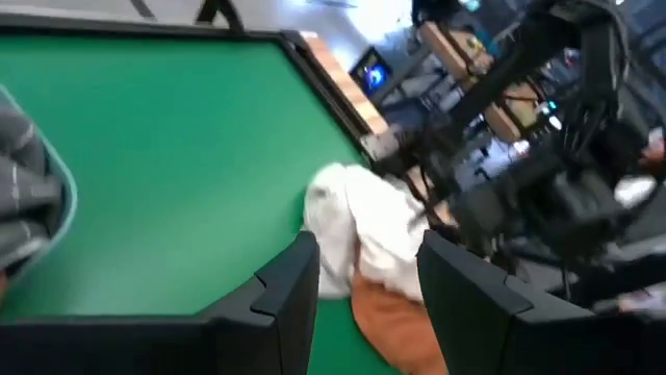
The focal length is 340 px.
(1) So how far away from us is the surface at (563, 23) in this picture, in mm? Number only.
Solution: 467
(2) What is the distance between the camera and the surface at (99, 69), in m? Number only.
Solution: 0.429
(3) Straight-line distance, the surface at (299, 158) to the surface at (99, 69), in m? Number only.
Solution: 0.304
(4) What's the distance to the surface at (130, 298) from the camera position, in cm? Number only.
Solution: 32.1
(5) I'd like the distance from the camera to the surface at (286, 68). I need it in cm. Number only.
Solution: 71.5
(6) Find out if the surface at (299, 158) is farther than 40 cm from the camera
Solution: yes
